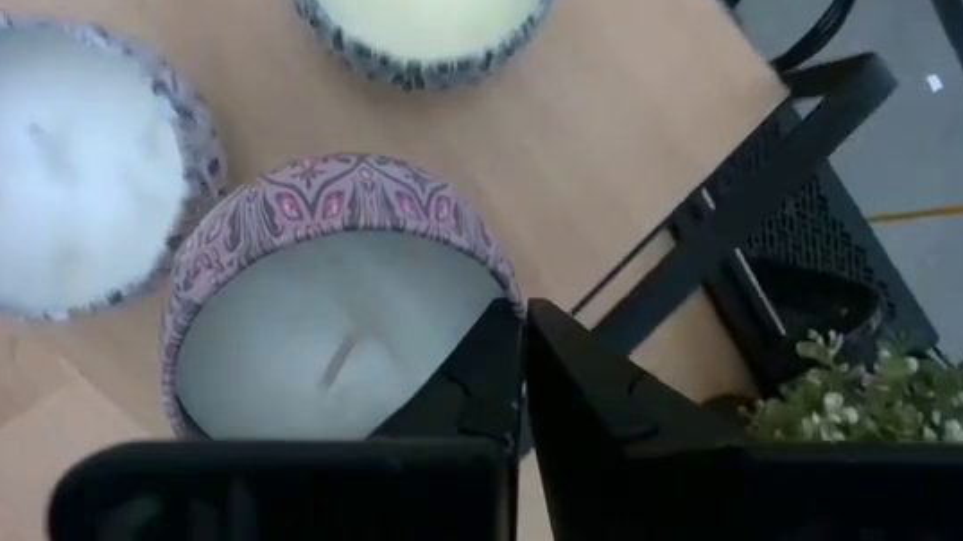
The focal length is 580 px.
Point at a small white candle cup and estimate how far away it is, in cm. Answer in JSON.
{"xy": [56, 165], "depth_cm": 11.0}
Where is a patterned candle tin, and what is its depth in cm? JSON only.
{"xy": [203, 163], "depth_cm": 12.1}
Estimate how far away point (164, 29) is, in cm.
14.3
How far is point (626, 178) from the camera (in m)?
0.165
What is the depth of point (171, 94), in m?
0.113
